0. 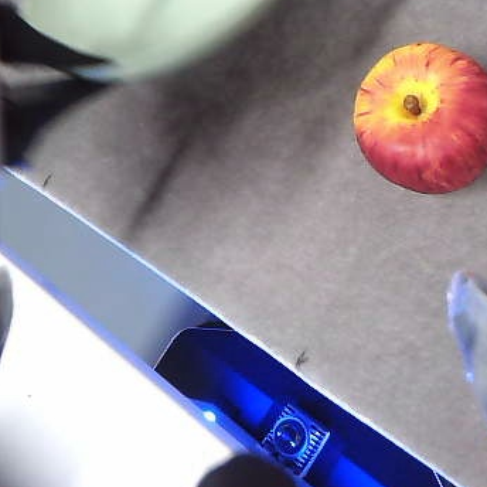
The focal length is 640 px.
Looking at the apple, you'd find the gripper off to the left in this shot.
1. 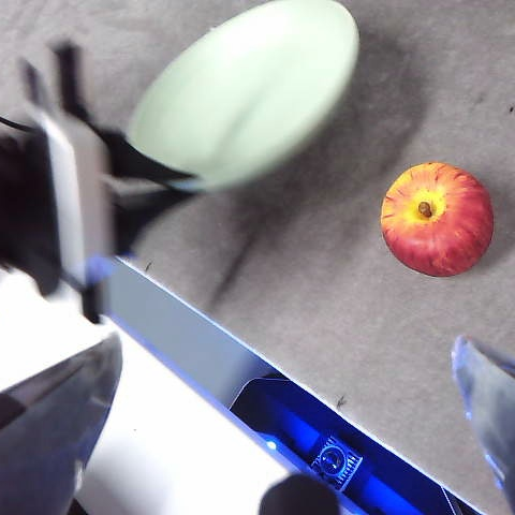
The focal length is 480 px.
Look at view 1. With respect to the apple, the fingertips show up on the left side of the frame.
